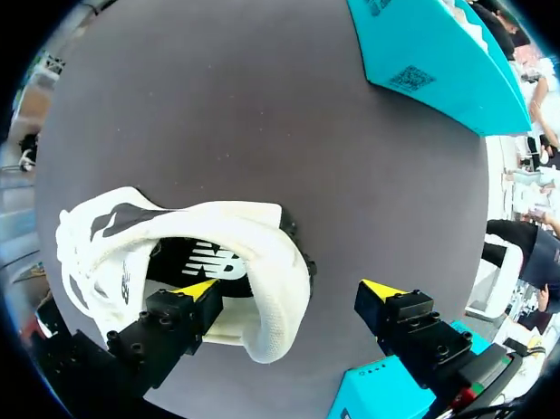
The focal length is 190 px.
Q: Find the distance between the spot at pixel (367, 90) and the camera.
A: 17.1 cm
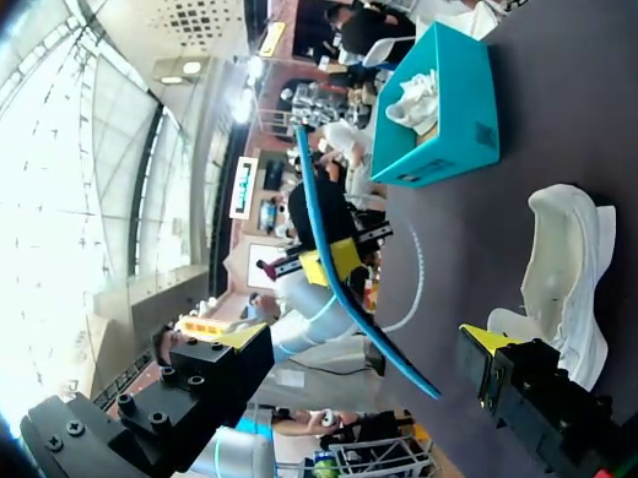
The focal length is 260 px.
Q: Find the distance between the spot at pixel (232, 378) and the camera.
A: 7.6 cm
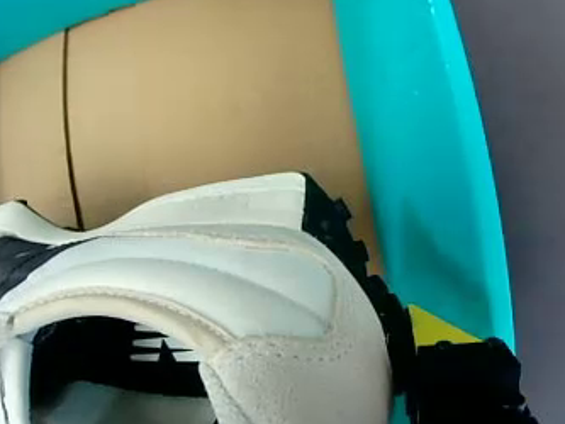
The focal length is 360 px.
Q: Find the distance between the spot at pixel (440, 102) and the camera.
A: 10.1 cm
